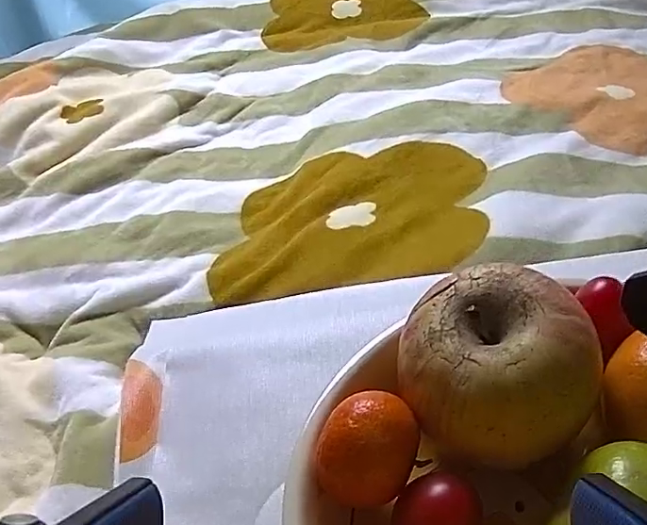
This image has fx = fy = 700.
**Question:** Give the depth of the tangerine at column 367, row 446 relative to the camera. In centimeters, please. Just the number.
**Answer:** 21.7

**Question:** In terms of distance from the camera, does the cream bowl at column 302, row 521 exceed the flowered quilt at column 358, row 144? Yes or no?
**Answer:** no

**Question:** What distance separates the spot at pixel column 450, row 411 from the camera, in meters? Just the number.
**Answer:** 0.217

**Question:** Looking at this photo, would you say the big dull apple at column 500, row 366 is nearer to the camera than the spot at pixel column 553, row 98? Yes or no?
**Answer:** yes

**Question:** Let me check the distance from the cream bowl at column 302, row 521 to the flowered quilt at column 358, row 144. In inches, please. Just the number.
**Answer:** 23.9

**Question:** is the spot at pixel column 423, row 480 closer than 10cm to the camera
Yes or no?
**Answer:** no

